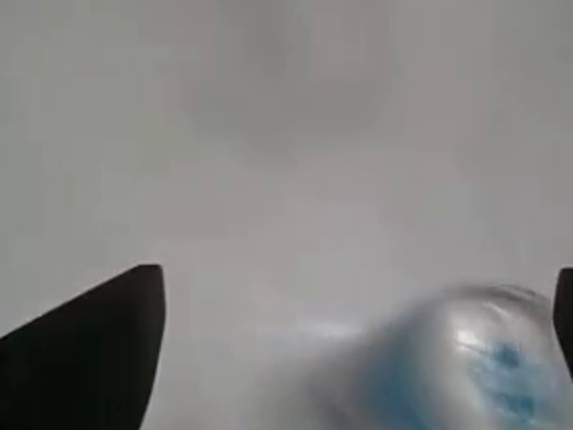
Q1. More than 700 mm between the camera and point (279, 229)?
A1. Nope

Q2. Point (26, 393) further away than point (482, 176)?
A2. Nope

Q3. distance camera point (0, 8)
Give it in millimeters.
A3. 359 mm

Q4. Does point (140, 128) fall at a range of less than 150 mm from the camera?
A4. Nope

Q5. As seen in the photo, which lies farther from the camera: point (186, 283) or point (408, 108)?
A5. Point (408, 108)

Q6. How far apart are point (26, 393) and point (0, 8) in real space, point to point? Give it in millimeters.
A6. 349 mm

